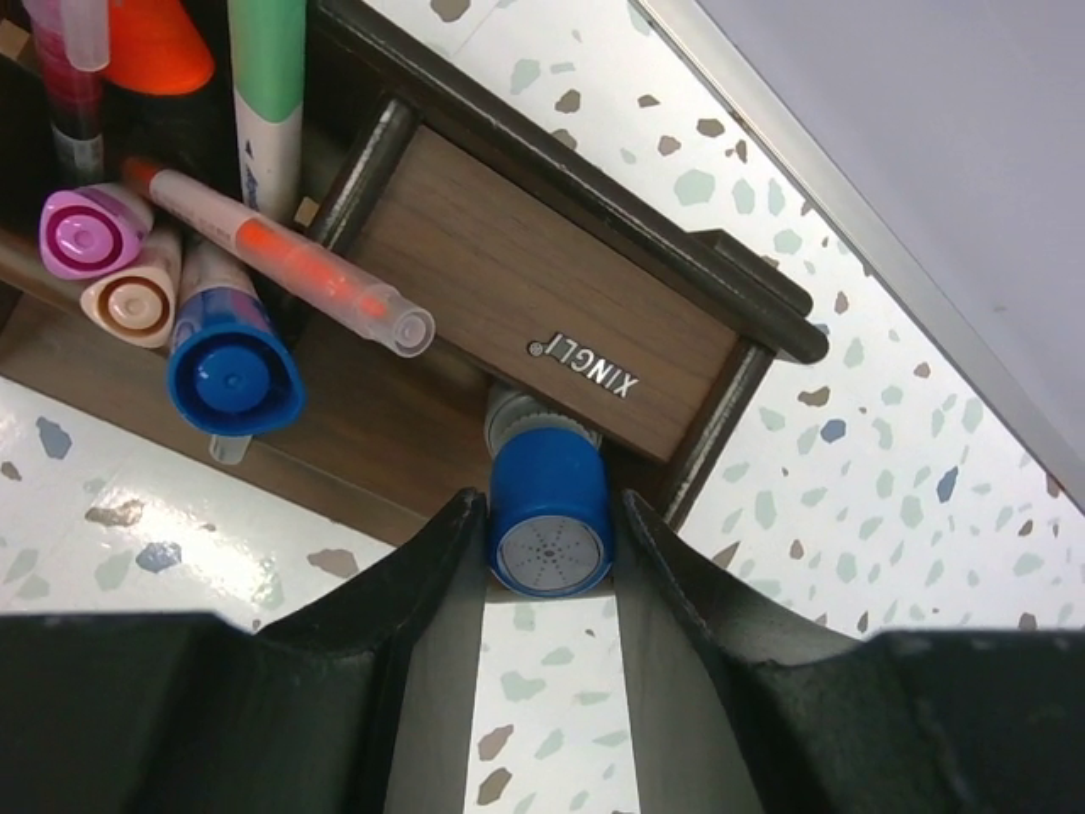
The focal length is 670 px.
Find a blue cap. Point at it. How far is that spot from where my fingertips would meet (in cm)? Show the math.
Where the fingertips would meet: at (549, 497), depth ≈ 14.9 cm
Blue cap: at (551, 538), depth ≈ 13.3 cm
Forward = object depth - fingertip depth = 13.3 - 14.9 = -1.6 cm
Right of the fingertips ≈ 0.1 cm
Down from the fingertips ≈ 0.6 cm
Distance = √(forward² + right² + down²) = √((-1.6)² + 0.1² + 0.6²) = 1.7 cm
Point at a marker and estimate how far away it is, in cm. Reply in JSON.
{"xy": [363, 304], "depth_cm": 10.7}
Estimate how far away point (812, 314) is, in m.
0.332
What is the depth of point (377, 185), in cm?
13.6
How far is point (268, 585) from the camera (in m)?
0.271
